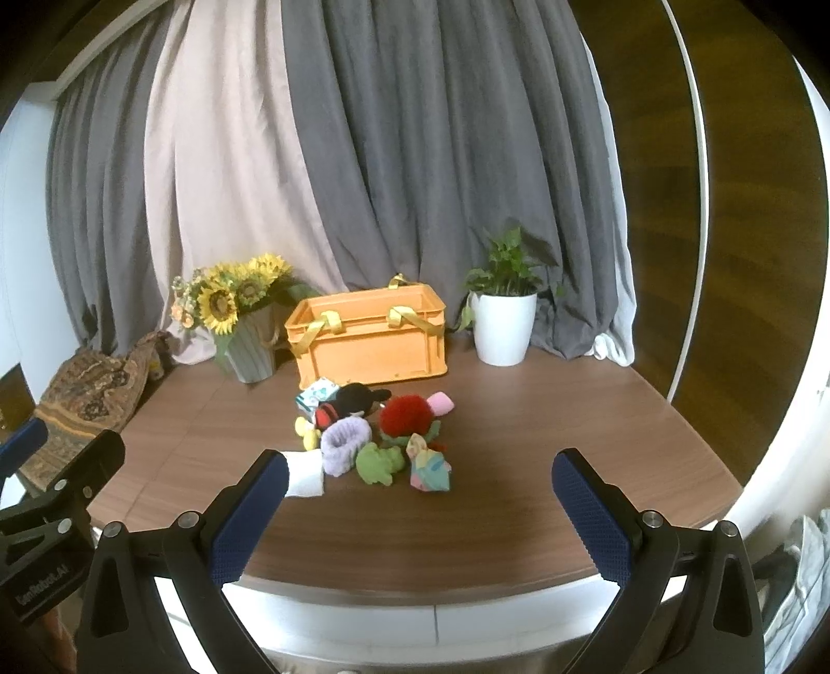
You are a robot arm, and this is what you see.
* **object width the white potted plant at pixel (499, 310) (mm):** 133
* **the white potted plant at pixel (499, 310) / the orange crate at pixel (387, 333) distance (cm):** 21.5
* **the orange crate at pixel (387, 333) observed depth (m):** 0.576
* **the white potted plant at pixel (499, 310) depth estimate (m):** 0.592
